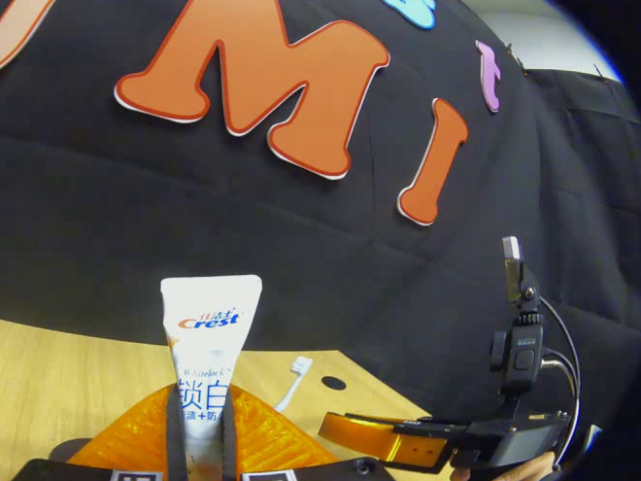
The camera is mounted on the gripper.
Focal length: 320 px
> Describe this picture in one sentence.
A gripper with orange fingers is at a light wooden table with a white Crest tube and a white toothbrush, while a second gripper device is at the right and colourful letters hang on a black backdrop.
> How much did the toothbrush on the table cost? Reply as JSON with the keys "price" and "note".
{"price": null, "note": "The photo doesn't show what the toothbrush cost."}
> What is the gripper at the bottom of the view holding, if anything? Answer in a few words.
A white Crest toothpaste tube.
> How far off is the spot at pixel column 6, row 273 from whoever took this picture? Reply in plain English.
Its depth is about 0.267 m.
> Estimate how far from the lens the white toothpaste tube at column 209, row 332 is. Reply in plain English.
Somewhere near 0.109 m.
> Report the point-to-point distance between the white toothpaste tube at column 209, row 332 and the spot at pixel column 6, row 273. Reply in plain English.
approx 0.421 m
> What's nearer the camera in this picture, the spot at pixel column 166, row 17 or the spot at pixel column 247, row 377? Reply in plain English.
That would be the spot at pixel column 166, row 17.
